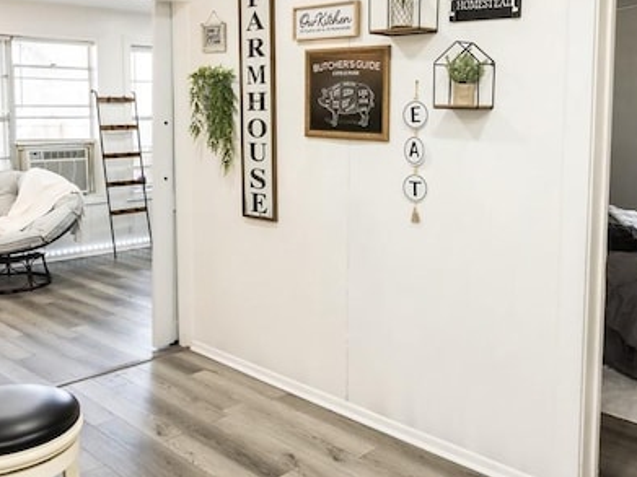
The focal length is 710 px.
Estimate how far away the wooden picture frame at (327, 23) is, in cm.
340.4
